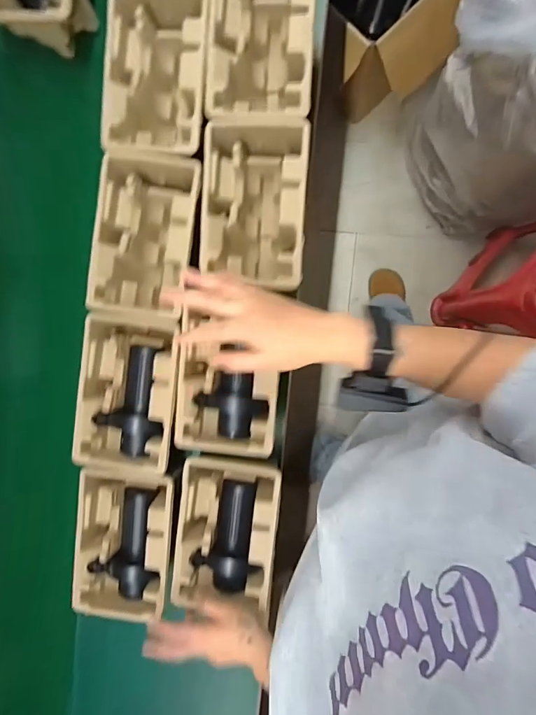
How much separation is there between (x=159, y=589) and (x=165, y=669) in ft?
1.117

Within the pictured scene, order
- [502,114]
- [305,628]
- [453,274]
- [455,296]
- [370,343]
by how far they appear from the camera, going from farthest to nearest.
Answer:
[453,274]
[455,296]
[502,114]
[370,343]
[305,628]

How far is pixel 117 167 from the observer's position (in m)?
0.596

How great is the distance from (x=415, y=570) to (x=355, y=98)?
1286 mm

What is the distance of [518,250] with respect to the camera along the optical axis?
1.193 m

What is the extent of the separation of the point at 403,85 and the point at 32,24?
34.80 inches

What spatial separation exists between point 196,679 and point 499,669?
856mm

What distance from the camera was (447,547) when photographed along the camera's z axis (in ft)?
0.715

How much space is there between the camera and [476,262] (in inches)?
48.70

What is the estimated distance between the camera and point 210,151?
22.51 inches

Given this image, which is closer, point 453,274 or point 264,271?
point 264,271

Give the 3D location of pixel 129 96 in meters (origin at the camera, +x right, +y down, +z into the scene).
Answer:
(-0.202, -0.380, 0.588)

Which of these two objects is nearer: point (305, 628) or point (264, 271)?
point (305, 628)

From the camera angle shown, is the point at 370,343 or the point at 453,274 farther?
the point at 453,274

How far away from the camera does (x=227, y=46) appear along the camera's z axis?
1.857ft

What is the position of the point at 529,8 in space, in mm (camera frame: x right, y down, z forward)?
(471, -628, 730)

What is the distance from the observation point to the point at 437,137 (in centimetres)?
105.9

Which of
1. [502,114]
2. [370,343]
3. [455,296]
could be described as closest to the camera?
[370,343]

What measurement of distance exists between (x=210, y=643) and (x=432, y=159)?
122.4 centimetres

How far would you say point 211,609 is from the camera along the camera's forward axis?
571 millimetres

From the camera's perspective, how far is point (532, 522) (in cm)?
18.7

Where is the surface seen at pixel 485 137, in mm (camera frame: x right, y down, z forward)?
(472, -477, 878)
